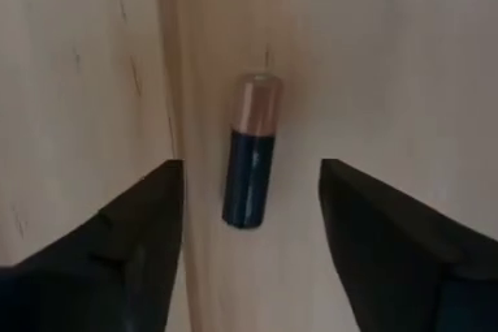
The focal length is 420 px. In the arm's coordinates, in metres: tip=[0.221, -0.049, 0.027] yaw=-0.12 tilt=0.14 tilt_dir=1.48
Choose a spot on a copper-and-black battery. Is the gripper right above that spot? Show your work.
Copper-and-black battery: pixel (249, 150)
Where the gripper would land: (243, 153)
Gap right in the image ≈ 0.002 m
Gap up in the image ≈ 0.001 m
Image right, in the arm's axes = (cos(yaw), sin(yaw)) = (cos(-0.12), sin(-0.12)) = (0.993, -0.120)
Image up, in the arm's axes = (-sin(yaw), cos(yaw)) = (0.120, 0.993)
Move = gap right × image right + gap up × image up = 0.002 × (0.993, -0.120) + 0.001 × (0.120, 0.993) = (0.002, 0.001) m
Goal = tip + move = (0.221, -0.049) + (0.002, 0.001) = (0.223, -0.048) m
Distance to move = √(0.002² + 0.001²) = 0.002 m
Lined up (within 0.02 m)? 0.002 < 0.02, so yes
